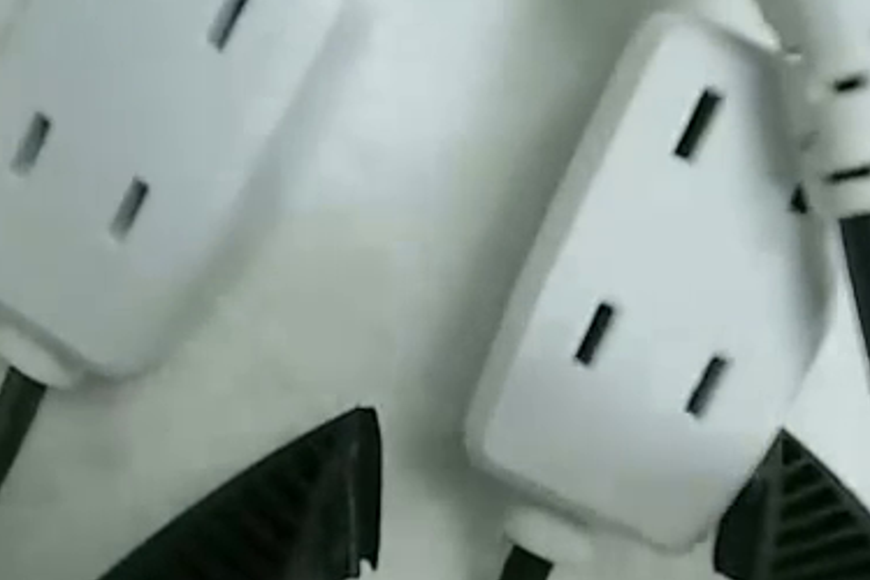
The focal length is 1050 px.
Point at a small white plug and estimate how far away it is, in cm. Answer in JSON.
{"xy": [669, 314], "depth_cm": 10.7}
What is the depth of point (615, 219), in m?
0.106
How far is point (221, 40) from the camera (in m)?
0.111
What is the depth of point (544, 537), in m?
0.119
